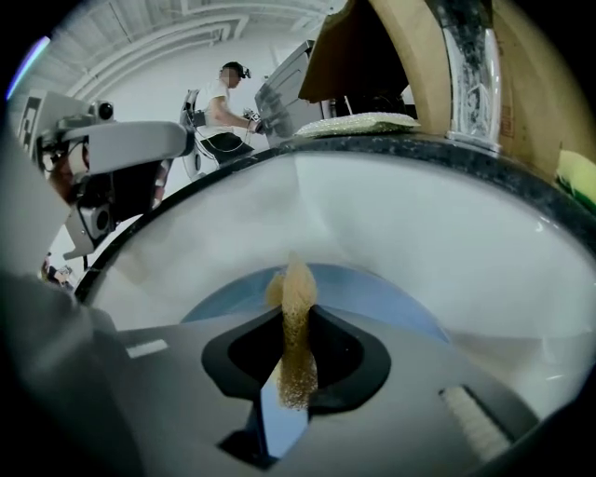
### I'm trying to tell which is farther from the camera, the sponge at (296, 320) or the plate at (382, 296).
My answer is the plate.

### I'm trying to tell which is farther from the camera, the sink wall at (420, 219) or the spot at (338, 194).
My answer is the spot at (338, 194).

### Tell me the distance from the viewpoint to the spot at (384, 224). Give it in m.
It's 0.120 m away.

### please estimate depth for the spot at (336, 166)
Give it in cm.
The depth is 14.2 cm.

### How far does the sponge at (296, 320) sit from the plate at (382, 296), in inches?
It comes to 3.7 in.

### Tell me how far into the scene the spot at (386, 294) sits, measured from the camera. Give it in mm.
I'd say 125 mm.

